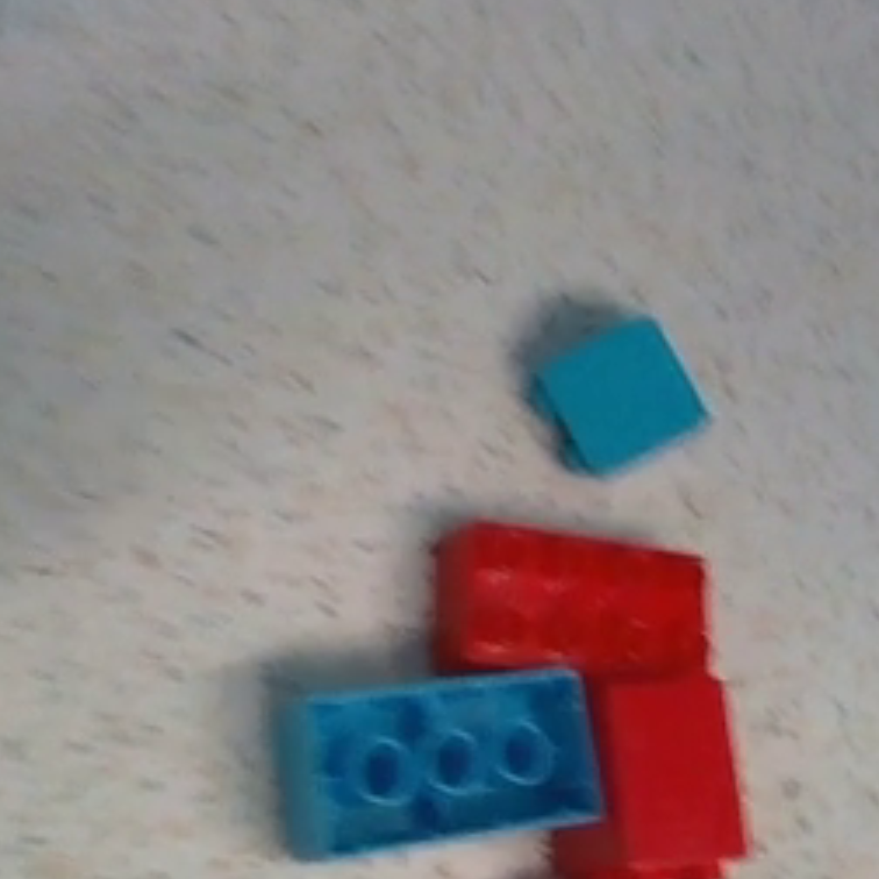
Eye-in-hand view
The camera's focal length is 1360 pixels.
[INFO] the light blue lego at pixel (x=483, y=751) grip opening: 3.2cm
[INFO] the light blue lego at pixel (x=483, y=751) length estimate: 6.7cm
